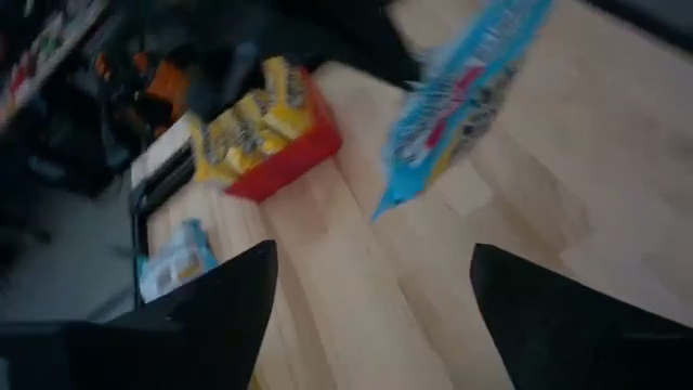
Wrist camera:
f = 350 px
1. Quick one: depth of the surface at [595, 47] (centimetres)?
roughly 37.7 cm
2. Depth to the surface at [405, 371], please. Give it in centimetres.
roughly 34.1 cm
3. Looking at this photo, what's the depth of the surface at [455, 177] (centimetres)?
roughly 39.8 cm
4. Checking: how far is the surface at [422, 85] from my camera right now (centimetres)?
roughly 17.8 cm
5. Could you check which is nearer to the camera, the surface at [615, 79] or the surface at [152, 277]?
the surface at [615, 79]
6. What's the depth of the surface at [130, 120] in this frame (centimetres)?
roughly 214.0 cm
